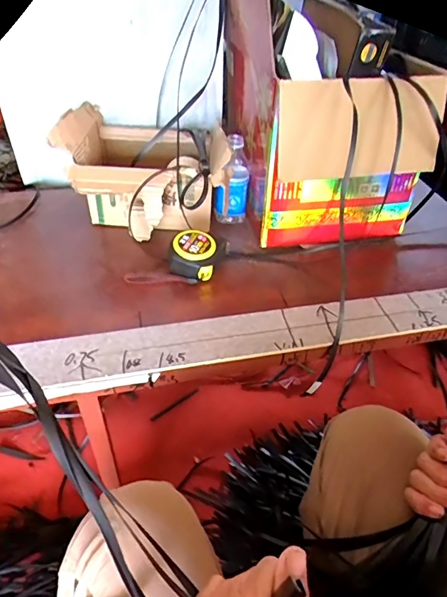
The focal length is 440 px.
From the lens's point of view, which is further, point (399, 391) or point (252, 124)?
point (399, 391)

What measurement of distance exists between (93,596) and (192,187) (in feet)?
1.985

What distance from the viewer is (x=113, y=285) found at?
699 millimetres

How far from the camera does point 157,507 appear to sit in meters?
0.435

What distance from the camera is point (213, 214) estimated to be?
837 mm

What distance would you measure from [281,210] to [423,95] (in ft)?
0.899

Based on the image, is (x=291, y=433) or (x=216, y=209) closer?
(x=216, y=209)

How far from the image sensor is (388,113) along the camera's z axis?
67.8 cm

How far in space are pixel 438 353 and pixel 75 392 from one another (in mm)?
982

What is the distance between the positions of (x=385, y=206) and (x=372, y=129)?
0.458 ft

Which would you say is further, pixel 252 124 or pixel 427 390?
pixel 427 390

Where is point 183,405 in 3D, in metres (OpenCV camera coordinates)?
(-0.094, 0.255, 1.038)

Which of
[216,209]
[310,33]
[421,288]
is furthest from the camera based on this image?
[216,209]

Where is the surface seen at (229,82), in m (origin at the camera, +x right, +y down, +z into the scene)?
(0.012, -0.461, 0.930)

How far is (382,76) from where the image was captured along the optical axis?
27.42 inches

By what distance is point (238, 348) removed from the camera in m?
0.612

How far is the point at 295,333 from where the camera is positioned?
2.087 feet

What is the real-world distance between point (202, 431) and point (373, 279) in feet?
1.820

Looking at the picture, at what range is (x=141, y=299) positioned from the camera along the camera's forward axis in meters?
0.675

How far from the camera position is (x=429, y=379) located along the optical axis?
3.876 ft

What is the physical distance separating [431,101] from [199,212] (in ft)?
1.323

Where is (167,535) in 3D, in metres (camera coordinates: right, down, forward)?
(-0.053, 0.224, 0.412)

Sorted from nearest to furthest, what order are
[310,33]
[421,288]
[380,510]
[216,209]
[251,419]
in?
[380,510]
[310,33]
[421,288]
[216,209]
[251,419]
